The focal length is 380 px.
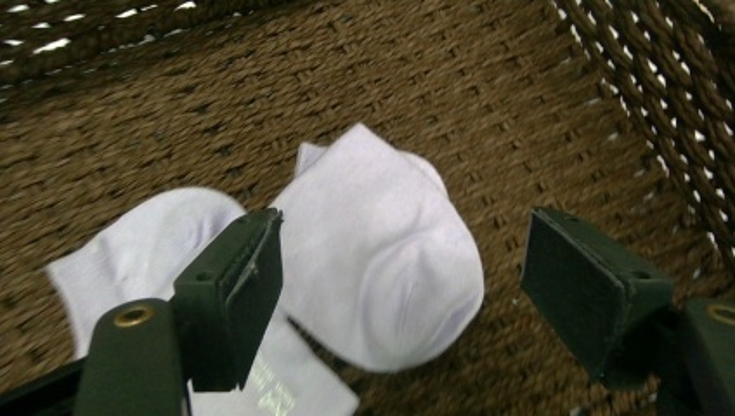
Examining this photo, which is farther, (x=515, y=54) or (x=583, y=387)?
(x=515, y=54)

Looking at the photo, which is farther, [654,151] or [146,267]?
[654,151]

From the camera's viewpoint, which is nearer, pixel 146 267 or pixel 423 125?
pixel 146 267

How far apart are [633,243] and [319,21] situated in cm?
19.1

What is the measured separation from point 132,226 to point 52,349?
0.184 feet

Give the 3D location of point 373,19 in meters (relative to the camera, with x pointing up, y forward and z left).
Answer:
(0.096, 0.191, -0.003)

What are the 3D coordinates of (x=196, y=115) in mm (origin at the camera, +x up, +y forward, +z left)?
(43, 173, 79)

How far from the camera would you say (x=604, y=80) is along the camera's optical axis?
0.200m

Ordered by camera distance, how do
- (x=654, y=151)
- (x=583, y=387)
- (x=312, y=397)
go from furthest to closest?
(x=654, y=151) > (x=583, y=387) > (x=312, y=397)

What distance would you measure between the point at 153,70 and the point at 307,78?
7.1 centimetres

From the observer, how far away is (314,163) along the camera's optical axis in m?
0.160

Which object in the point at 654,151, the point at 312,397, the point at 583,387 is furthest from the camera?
the point at 654,151

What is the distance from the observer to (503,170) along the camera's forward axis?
0.186 m

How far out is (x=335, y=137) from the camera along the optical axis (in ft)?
0.588

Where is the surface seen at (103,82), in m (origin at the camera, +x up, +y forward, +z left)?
(0.057, 0.169, 0.120)

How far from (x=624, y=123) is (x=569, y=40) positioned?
54mm

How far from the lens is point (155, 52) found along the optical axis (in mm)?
175

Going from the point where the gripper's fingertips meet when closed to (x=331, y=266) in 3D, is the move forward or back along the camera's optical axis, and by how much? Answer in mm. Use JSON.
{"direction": "forward", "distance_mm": 41}

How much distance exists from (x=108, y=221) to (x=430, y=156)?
0.480ft

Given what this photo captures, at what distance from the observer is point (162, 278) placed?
0.491 ft

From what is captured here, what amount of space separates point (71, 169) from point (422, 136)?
0.515ft

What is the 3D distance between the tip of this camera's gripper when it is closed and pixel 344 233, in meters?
0.047

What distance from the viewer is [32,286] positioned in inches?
5.91

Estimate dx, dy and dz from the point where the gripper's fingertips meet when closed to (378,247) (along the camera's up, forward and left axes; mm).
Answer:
(-9, 48, 5)

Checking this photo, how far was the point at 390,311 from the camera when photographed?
6.24 inches

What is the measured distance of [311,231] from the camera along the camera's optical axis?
15.3cm

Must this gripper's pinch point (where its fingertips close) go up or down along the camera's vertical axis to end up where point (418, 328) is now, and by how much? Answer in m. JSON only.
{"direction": "down", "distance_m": 0.043}
